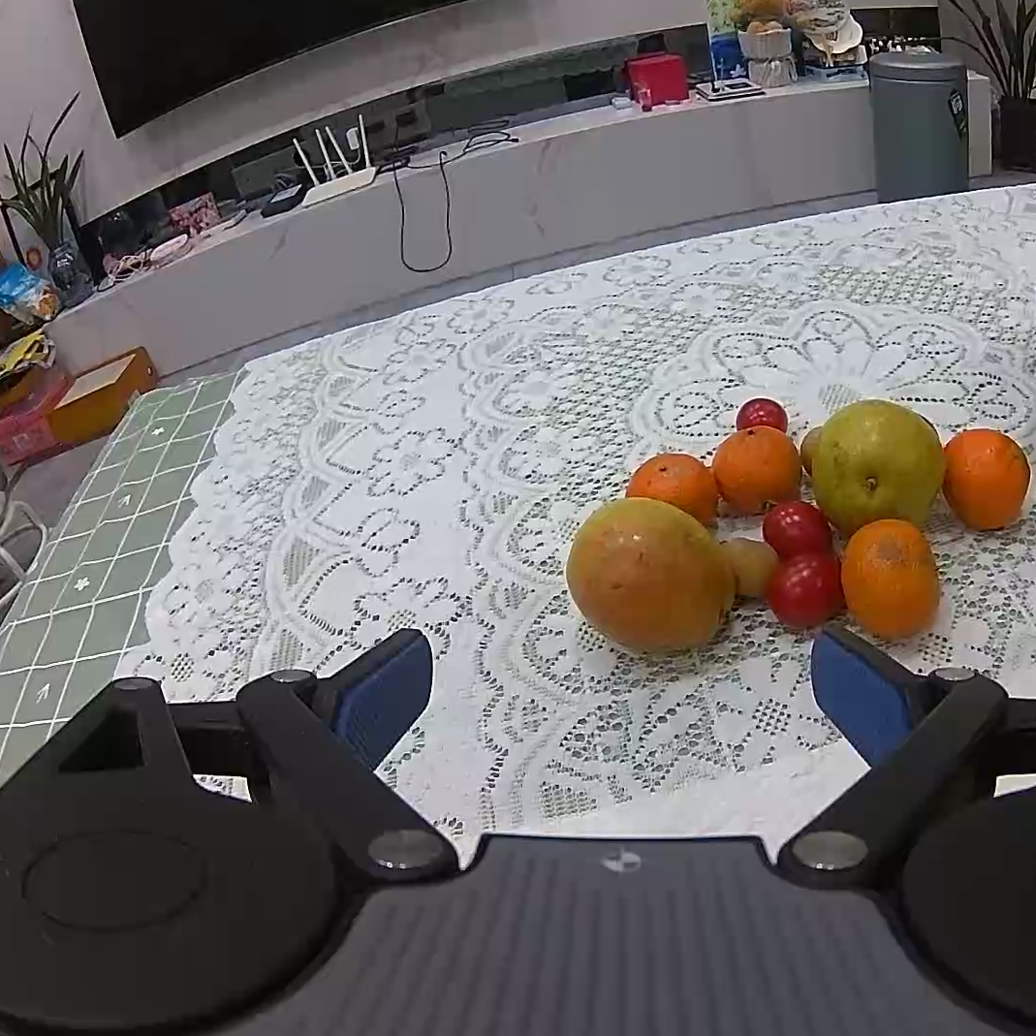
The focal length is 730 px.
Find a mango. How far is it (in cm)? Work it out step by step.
Location: (651, 577)
Edge pixels: (574, 539), (726, 616)
Span in pixels = sqrt((726 - 574)^2 + (616 - 539)^2) = 170 px
True span: about 6.8 cm
Depth = focal length * true span / span in pixels = 730 * 6.8 / 170 = 29.2 cm
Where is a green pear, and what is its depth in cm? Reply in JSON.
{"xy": [876, 465], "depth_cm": 28.8}
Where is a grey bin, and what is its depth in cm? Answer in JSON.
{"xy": [918, 126], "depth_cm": 149.5}
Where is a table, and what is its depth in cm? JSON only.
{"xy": [84, 538], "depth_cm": 46.3}
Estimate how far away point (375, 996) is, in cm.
4.1
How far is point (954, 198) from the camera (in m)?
0.649
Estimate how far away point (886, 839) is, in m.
0.061
